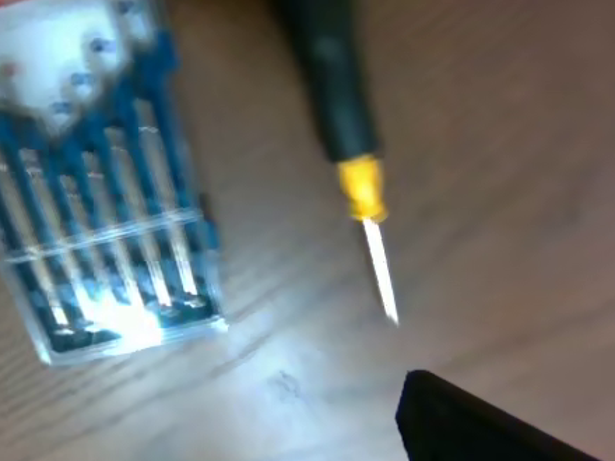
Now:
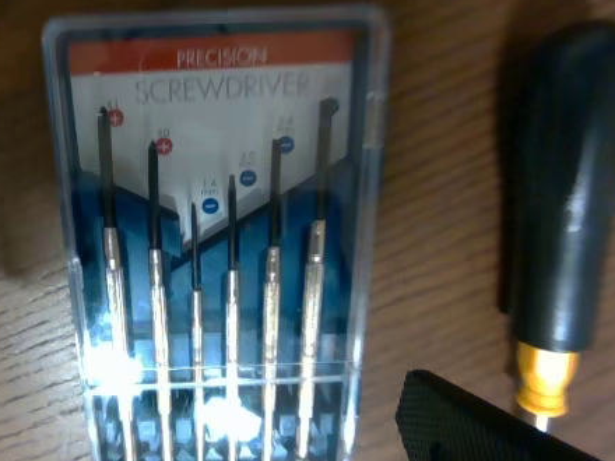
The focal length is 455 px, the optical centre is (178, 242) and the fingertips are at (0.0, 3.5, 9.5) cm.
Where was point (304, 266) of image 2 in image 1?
[140, 137]
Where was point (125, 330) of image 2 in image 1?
[24, 216]
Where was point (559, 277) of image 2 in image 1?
[334, 98]
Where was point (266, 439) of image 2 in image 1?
[158, 283]
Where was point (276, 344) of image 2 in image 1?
[140, 202]
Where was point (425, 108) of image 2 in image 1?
out of view
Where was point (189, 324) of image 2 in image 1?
[68, 201]
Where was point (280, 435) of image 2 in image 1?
[169, 280]
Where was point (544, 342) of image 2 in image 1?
[343, 155]
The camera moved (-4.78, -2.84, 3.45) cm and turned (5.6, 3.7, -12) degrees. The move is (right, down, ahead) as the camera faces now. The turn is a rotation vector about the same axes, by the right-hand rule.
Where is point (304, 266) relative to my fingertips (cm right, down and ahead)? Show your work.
Match in image 1: (140, 137)
Lens distortion: small
Corrected for the turn = (140, 137) rotated by (-5.6, -3.7, 12) degrees = (129, 174)
Parallax in x = 129 - 304 = -175 px
Pixels from centre = 129 - 178 = -49 px
Depth = (focal length * move right - pixels from centre * move ahead) / parallax = (455 * (-4.78) - (-49) * 3.45) / (-175) = (-2174.9 - (-169.05)) / (-175) = -2005.85 / (-175) = 11.5 cm
Right of the camera = (x - centre x) * depth / focal length = (304 - 178) * 11.5 / 455 = 3.2 cm
Down from the camera = (y - centre y) * depth / focal length = (266 - 242) * 11.5 / 455 = 0.6 cm
From the fingertips = (right, down, depth) - fingertips = (3.2, 0.6, 11.5) - (0.0, 3.5, 9.5) = (3.2, -2.9, 2.0) cm
Would the fingertips close on that exact spot? no
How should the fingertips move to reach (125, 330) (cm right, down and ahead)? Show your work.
Match in image 1: (24, 216)
Lens distortion: small
Corrected for the turn = (24, 216) rotated by (-5.6, -3.7, 12) degrees = (-4, 225)
Parallax in x = -4 - 125 = -129 px
Pixels from centre = -4 - 178 = -182 px
Depth = (focal length * move right - pixels from centre * move ahead) / parallax = (455 * (-4.78) - (-182) * 3.45) / (-129) = (-2174.9 - (-627.9)) / (-129) = -1547 / (-129) = 12.0 cm
Right of the camera = (x - centre x) * depth / focal length = (125 - 178) * 12.0 / 455 = -1.4 cm
Down from the camera = (y - centre y) * depth / focal length = (330 - 242) * 12.0 / 455 = 2.3 cm
From the fingertips = (right, down, depth) - fingertips = (-1.4, 2.3, 12.0) - (0.0, 3.5, 9.5) = (-1.4, -1.2, 2.5) cm
Would the fingertips close on that exact spot? no
